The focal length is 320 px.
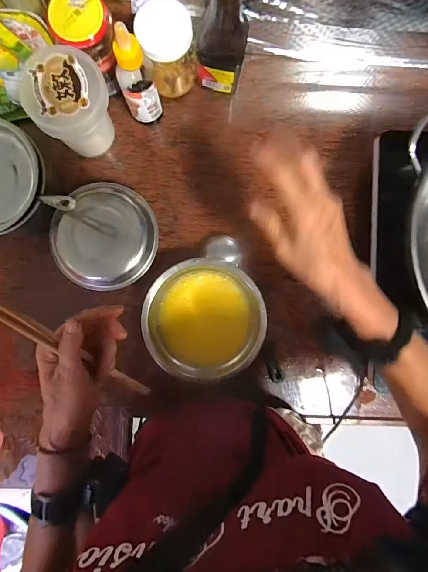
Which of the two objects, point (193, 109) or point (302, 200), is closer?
point (302, 200)

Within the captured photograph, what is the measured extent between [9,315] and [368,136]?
553 mm

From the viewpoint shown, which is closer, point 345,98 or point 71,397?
point 71,397

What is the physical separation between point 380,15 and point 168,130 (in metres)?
0.334

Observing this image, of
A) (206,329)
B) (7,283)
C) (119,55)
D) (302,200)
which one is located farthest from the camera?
(7,283)

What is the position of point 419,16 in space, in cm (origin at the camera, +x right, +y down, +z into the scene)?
(28.0, -36.7, 44.0)

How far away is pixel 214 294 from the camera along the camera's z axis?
19.30 inches

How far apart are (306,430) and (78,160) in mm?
543

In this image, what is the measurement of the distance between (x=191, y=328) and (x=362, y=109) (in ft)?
1.454

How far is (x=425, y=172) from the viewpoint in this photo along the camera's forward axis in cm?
38.2

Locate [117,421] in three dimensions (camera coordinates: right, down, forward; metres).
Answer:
(-0.152, 0.212, 0.507)

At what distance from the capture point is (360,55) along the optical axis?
1.805ft

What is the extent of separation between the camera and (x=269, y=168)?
0.924ft

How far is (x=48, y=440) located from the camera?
298 millimetres

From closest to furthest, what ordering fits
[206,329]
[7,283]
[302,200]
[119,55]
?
[302,200] → [119,55] → [206,329] → [7,283]

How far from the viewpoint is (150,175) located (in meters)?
0.519

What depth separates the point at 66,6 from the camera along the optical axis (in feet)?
1.274

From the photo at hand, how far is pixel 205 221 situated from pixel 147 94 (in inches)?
7.50

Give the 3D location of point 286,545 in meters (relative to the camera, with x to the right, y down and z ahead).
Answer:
(0.047, 0.167, 0.209)

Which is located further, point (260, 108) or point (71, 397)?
point (260, 108)

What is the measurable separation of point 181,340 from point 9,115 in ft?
1.448

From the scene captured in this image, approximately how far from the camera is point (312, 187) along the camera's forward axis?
0.285 metres

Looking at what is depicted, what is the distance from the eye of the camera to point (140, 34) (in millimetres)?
420
